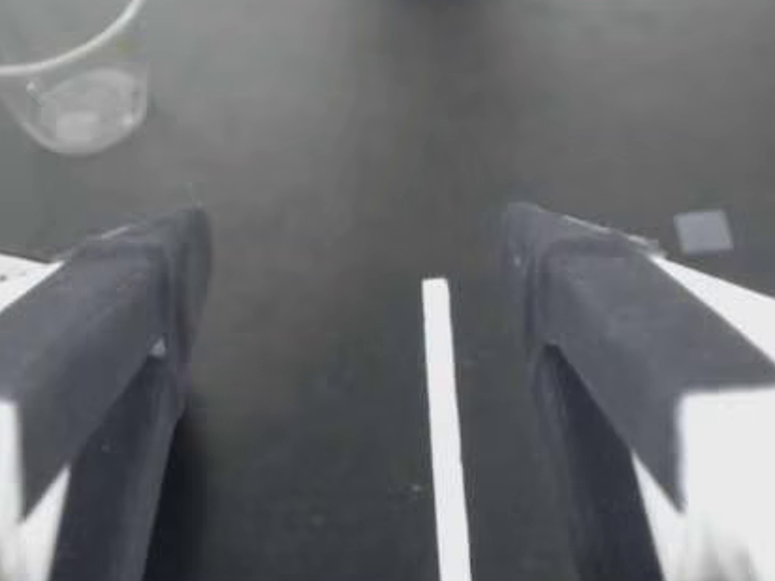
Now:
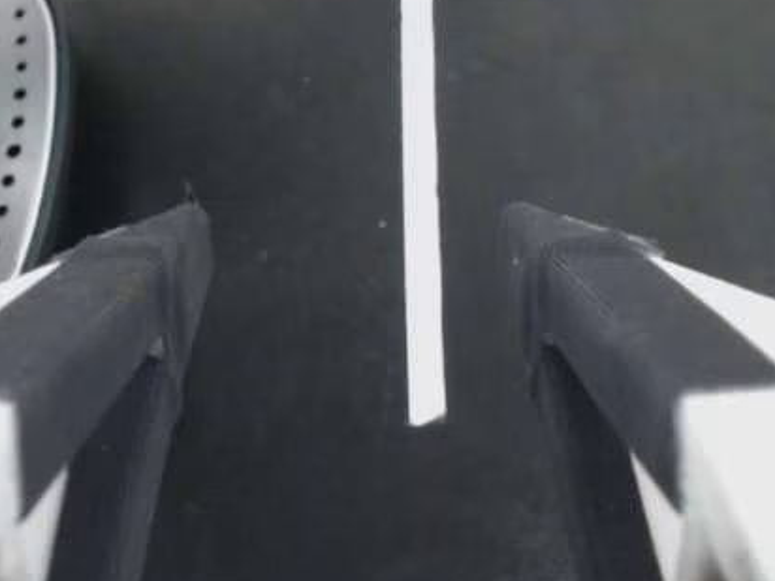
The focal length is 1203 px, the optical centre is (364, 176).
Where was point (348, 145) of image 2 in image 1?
[385, 422]
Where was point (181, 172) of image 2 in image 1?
[249, 451]
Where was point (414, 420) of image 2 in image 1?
out of view
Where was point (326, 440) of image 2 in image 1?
out of view
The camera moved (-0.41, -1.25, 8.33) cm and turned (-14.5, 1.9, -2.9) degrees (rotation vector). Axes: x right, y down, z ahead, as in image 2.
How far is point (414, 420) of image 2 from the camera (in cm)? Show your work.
In image 1: out of view, so can't triangulate
Estimated depth ≈ 30.9 cm
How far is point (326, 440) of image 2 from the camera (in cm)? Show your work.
In image 1: out of view, so can't triangulate
Estimated depth ≈ 30.8 cm
